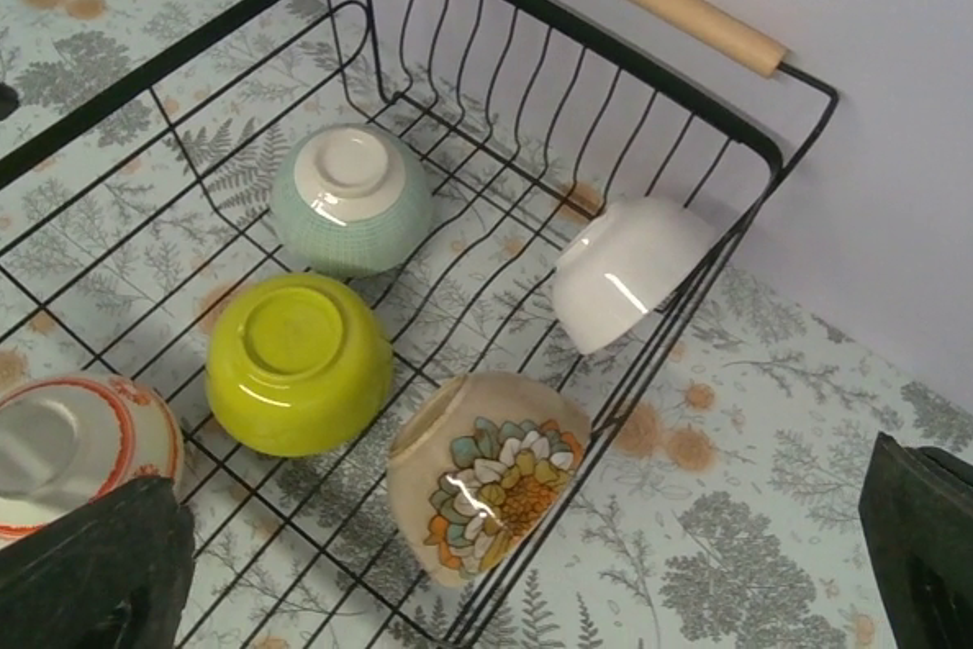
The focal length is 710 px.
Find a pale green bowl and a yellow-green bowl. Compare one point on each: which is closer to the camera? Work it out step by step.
Pale green bowl: at (352, 199), depth: about 44.4 cm
Yellow-green bowl: at (300, 363), depth: about 39.1 cm
Depths: 39.1 < 44.4
Answer: yellow-green bowl
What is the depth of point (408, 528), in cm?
33.2
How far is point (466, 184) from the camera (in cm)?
54.4
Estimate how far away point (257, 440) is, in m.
0.40
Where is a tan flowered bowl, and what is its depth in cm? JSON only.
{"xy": [488, 474], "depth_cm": 31.7}
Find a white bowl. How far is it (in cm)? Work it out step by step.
Location: (623, 274)
Edges: (563, 326), (682, 207)
Size in pixels = sqrt((682 - 563)^2 + (326 - 207)^2) = 168 px
Actual size: about 9.8 cm
Distance = focal length * actual size / size in pixels = 710 * 9.8 / 168 = 41.4 cm
